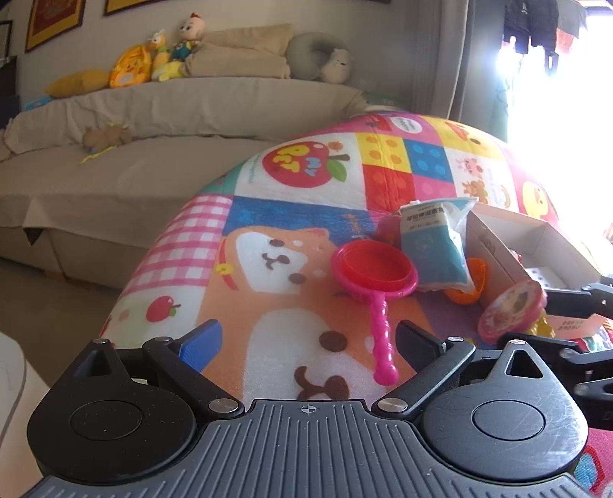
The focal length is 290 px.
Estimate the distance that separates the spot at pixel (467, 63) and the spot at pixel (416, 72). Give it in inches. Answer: 12.6 inches
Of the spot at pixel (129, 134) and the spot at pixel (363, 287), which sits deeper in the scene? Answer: The spot at pixel (129, 134)
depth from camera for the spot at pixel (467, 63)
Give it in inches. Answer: 26.8 inches
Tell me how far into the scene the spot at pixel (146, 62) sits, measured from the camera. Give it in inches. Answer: 41.3 inches
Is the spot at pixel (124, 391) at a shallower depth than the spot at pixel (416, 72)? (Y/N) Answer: Y
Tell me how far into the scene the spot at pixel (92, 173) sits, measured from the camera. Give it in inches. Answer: 27.9 inches
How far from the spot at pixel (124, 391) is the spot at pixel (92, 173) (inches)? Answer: 37.9 inches
